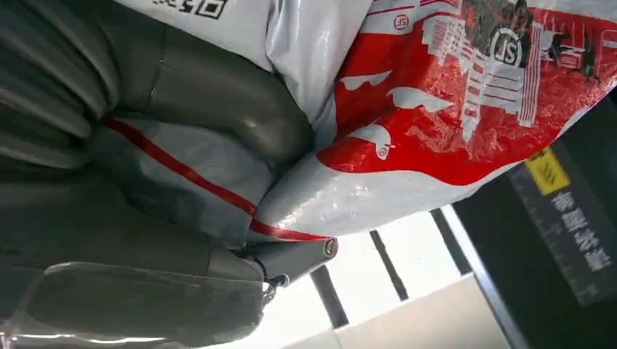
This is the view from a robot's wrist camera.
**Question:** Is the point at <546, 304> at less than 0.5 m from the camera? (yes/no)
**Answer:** yes

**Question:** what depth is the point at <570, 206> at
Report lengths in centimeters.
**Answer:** about 23.9 cm

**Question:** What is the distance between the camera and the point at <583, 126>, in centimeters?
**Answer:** about 24.5 cm

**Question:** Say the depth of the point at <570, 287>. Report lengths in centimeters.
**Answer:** about 23.3 cm

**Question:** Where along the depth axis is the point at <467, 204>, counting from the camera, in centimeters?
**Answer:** about 25.5 cm

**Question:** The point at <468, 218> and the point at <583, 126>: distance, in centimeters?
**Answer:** about 11.4 cm

